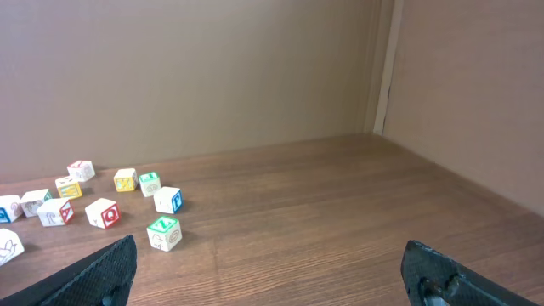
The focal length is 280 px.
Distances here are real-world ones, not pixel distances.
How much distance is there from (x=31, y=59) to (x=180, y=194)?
35.1 centimetres

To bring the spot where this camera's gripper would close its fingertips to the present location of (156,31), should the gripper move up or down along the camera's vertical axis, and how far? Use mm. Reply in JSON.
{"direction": "up", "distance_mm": 260}

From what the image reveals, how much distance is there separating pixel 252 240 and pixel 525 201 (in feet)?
1.434

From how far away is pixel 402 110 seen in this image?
2.167ft

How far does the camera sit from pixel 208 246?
1.177 ft

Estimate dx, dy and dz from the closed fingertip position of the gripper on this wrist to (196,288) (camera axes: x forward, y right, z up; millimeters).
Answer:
(206, -79, -115)

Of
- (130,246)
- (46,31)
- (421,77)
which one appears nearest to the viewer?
(130,246)

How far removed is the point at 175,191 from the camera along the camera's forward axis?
0.425 metres

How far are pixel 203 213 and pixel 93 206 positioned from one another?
0.511ft

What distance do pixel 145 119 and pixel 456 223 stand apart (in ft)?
1.890

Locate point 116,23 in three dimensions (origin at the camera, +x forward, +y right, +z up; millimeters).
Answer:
(486, -273, 229)

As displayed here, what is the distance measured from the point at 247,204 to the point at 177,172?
18.2 centimetres

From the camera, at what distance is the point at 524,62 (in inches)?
16.64

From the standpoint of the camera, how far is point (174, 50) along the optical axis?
1.744 feet

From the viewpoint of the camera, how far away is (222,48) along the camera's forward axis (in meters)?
0.558

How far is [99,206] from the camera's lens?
395mm

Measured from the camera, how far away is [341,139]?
0.700m

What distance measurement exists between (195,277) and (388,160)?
17.81 inches

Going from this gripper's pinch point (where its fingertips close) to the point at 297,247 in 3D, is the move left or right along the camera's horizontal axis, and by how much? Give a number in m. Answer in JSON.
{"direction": "right", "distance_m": 0.036}

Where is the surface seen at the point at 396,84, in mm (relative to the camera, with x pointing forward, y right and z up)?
(671, 311, 165)

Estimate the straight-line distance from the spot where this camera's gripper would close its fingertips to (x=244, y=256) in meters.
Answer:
0.269

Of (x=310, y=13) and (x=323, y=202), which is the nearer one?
(x=323, y=202)

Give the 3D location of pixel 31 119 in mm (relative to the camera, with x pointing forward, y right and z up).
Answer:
(499, -436, 60)

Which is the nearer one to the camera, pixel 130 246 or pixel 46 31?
pixel 130 246

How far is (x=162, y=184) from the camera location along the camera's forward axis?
1.656 feet

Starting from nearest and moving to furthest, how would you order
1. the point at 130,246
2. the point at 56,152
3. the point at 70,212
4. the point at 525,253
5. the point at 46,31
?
the point at 130,246, the point at 525,253, the point at 70,212, the point at 46,31, the point at 56,152

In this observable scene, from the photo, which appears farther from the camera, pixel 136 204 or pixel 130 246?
pixel 136 204
